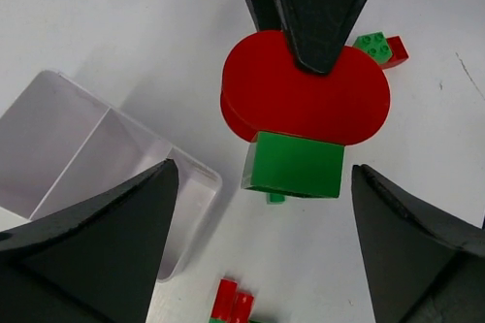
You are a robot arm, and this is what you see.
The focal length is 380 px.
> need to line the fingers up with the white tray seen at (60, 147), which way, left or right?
Left
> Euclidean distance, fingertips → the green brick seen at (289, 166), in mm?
21 mm
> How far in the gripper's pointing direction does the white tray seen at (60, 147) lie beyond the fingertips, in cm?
11.0 cm
